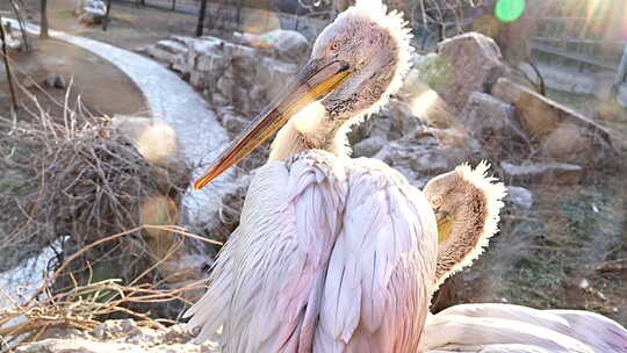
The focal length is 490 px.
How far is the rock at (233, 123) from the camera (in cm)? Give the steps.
Endpoints: (216, 108), (241, 132)
True size ≈ 30.9 cm
Size in the image = √((241 - 216)² + (132 - 108)²) = 35 px
Distance from the camera = focal length · true size / size in the image = 490 · 30.9 / 35 = 432.6 cm
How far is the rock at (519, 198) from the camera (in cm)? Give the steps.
Endpoints: (505, 197), (532, 197)
True size ≈ 16.7 cm
Size in the image = 532 - 505 = 27 px
Distance from the camera = focal length · true size / size in the image = 490 · 16.7 / 27 = 303.1 cm
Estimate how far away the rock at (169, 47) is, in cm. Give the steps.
Endpoints: (157, 41), (187, 51)
True size ≈ 34.0 cm
Size in the image = √((187 - 157)² + (51 - 41)²) = 32 px
Distance from the camera = focal length · true size / size in the image = 490 · 34.0 / 32 = 520.6 cm
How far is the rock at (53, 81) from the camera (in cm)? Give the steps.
Endpoints: (42, 80), (66, 83)
True size ≈ 18.5 cm
Size in the image = √((66 - 42)² + (83 - 80)²) = 24 px
Distance from the camera = focal length · true size / size in the image = 490 · 18.5 / 24 = 377.7 cm
